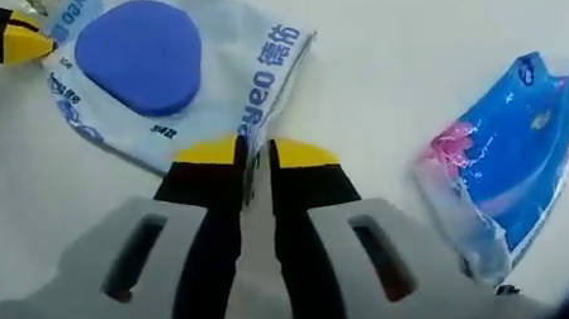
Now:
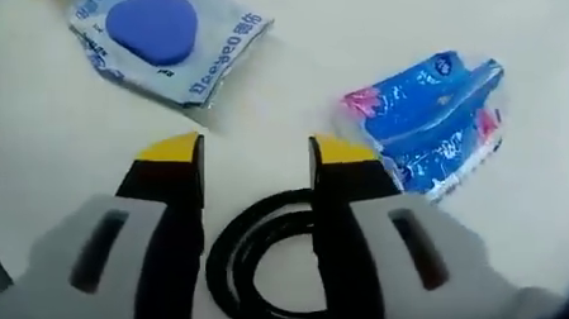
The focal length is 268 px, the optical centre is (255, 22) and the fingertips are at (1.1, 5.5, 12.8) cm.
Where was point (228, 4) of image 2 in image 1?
[242, 10]
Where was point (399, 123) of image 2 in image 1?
[502, 170]
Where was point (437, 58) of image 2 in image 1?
[520, 64]
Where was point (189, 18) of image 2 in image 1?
[188, 38]
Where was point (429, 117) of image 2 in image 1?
[535, 154]
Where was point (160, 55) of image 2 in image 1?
[153, 100]
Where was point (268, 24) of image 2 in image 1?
[309, 40]
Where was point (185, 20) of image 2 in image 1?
[183, 43]
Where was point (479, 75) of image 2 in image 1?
out of view
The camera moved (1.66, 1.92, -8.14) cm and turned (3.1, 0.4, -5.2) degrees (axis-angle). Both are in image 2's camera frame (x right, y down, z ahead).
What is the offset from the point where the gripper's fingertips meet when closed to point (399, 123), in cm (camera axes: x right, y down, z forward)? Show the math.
Match in image 1: (502, 170)
Lens distortion: too large to triangulate
Depth by eye ≈ 15.3 cm
Right of the camera ≈ 9.8 cm
Down from the camera ≈ 6.9 cm
Offset = (right, down, depth) − fingertips = (9.8, 6.9, 15.3) − (1.1, 5.5, 12.8) = (8.7, 1.4, 2.5) cm
Between the fingers? no
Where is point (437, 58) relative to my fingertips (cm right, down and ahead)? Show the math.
Match in image 1: (520, 64)
Lens distortion: too large to triangulate
Depth by eye ≈ 19.2 cm
Right of the camera ≈ 15.8 cm
Down from the camera ≈ 3.2 cm
Offset = (right, down, depth) − fingertips = (15.8, 3.2, 19.2) − (1.1, 5.5, 12.8) = (14.7, -2.3, 6.4) cm
Between the fingers? no
